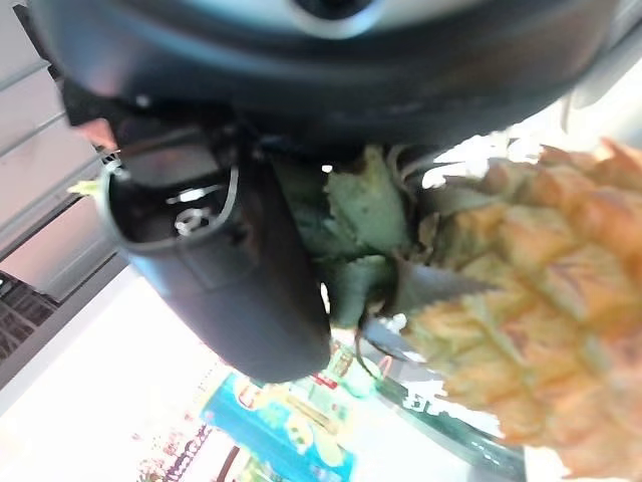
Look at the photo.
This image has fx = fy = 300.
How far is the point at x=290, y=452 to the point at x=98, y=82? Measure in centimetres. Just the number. 40.6
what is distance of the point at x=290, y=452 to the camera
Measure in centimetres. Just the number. 35.6
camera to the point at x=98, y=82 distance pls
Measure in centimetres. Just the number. 4.7
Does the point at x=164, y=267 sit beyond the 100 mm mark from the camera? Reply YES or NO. NO.
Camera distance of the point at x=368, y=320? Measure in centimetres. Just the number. 7.7
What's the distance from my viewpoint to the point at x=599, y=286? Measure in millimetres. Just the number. 49
